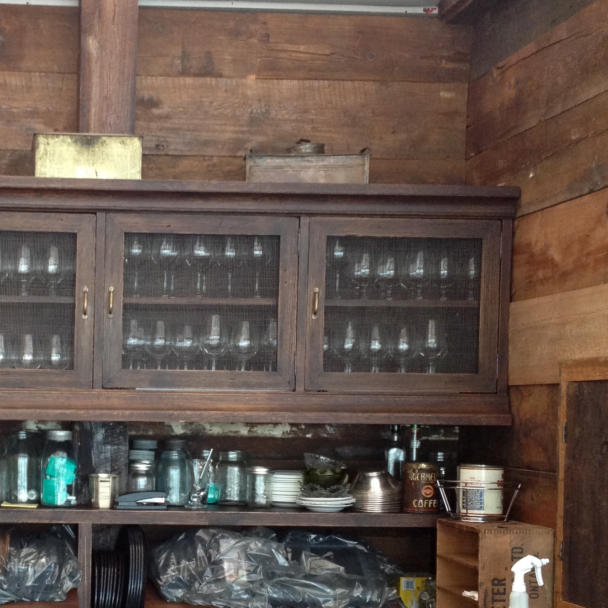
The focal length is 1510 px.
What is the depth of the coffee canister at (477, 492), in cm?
418.9
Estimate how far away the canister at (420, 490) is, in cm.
439.2
